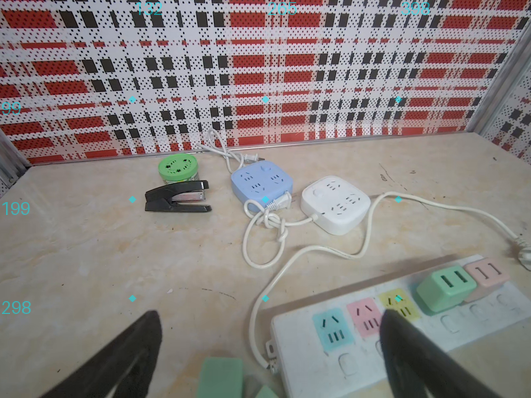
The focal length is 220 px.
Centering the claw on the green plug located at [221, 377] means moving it 4.4cm to the left and 14.7cm down.
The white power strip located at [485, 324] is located 29.0cm from the end effector's fingertips.
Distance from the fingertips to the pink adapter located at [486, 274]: 26.8cm.
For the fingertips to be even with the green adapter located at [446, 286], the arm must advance 10.0cm.
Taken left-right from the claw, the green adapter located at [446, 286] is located 18.0cm to the right.
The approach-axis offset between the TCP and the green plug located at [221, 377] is 5.5cm.
